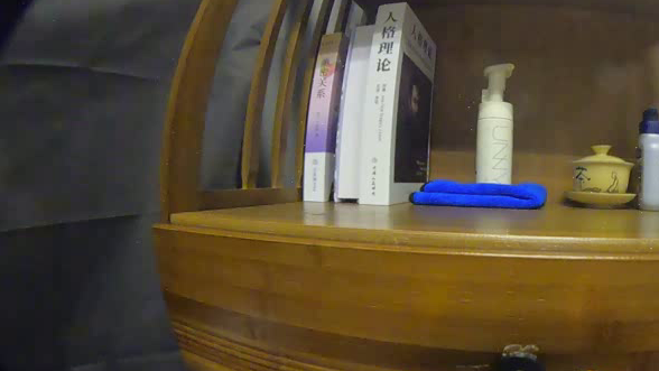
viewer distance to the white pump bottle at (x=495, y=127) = 393 millimeters
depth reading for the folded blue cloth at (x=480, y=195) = 355 millimeters
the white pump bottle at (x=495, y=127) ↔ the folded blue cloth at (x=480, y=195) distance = 106 millimeters
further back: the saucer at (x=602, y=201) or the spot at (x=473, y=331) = the saucer at (x=602, y=201)
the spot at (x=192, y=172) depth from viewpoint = 306 millimeters
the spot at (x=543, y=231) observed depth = 169 millimeters
